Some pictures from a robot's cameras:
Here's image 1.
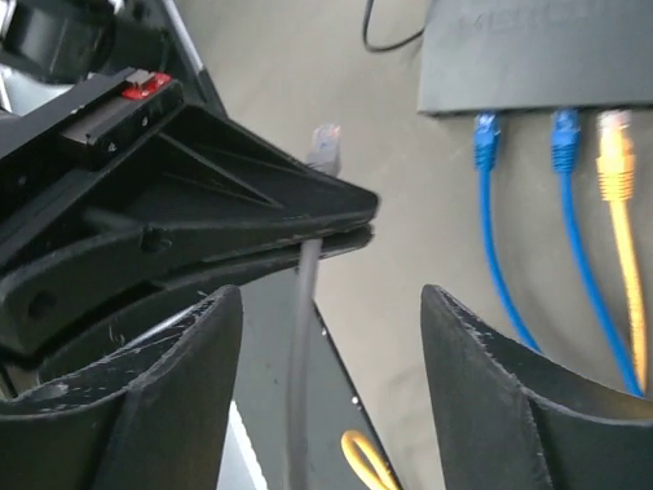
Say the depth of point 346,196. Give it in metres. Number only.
0.183
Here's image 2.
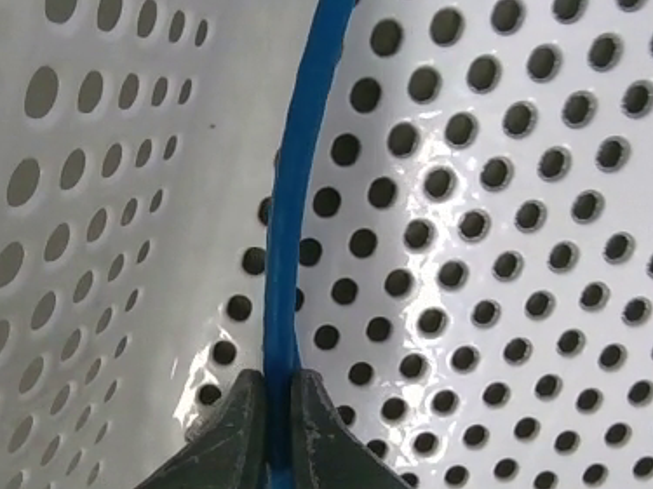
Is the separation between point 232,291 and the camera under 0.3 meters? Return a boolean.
True
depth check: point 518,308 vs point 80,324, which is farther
point 518,308
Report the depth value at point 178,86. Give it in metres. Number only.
0.128
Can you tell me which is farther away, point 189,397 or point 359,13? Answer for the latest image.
point 189,397
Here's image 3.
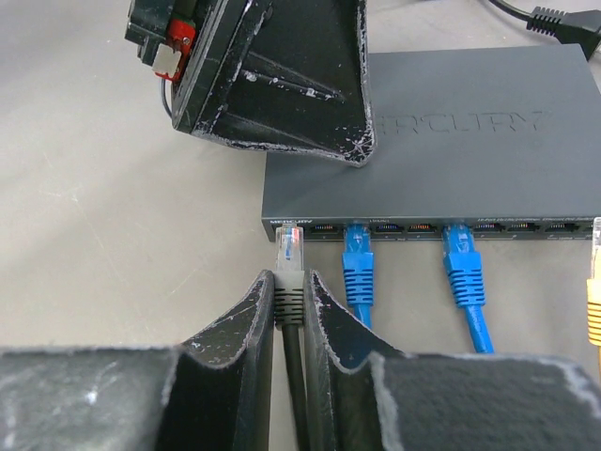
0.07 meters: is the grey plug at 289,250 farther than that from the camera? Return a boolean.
True
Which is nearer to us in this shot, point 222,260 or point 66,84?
point 222,260
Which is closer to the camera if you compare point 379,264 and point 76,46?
point 379,264
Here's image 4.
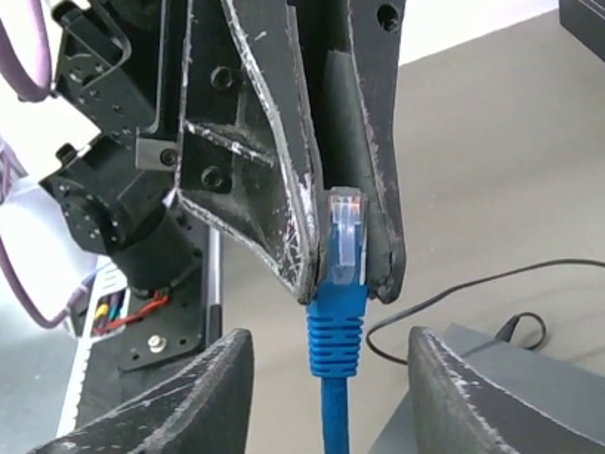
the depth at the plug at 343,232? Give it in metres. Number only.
0.127
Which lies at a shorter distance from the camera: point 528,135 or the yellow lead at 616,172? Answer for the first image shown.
yellow lead at 616,172
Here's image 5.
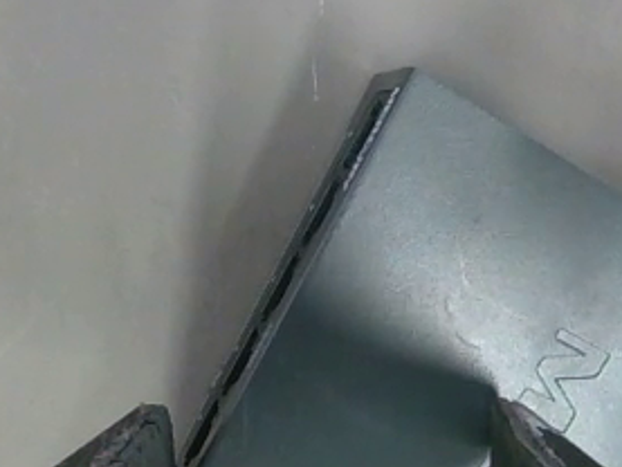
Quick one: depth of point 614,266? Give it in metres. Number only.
0.145
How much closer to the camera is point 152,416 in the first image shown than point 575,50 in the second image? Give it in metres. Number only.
0.068
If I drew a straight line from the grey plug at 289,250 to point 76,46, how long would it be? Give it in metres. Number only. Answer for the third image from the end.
0.238
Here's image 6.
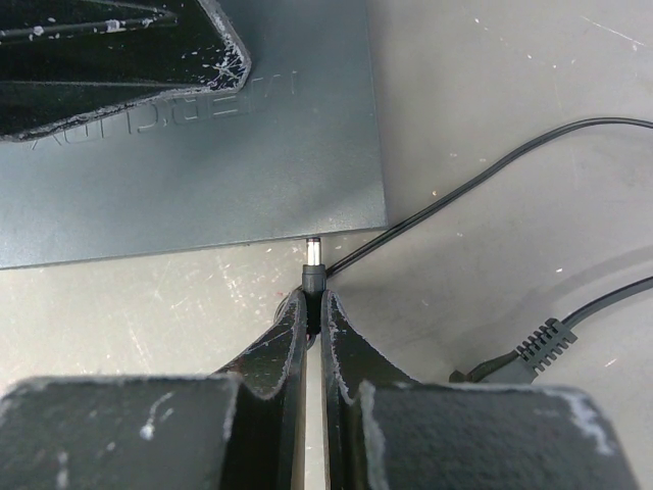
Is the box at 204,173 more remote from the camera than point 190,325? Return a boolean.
False
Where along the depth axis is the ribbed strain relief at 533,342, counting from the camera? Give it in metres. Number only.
0.128
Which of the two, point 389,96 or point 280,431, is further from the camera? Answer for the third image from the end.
point 280,431
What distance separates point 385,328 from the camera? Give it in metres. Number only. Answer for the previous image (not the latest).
0.139
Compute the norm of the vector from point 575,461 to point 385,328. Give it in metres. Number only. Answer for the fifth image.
0.039
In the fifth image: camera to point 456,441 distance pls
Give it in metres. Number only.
0.144
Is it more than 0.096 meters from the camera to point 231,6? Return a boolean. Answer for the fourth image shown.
True
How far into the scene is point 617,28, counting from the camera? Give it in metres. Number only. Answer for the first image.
0.238
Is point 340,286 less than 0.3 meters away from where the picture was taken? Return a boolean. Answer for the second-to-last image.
True
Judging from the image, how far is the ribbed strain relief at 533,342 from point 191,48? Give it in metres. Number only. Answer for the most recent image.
0.135
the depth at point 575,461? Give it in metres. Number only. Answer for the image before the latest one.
0.111
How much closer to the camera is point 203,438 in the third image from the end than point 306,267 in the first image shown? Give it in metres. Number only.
0.083
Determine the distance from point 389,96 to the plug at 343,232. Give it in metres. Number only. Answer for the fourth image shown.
0.044
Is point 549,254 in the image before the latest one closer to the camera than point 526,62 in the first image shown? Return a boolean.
True
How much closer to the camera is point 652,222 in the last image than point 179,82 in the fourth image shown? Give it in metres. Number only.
0.055
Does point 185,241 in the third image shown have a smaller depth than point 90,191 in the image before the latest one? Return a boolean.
False
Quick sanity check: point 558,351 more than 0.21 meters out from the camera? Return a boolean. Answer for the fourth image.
True
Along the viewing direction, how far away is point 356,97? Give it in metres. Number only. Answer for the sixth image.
0.127
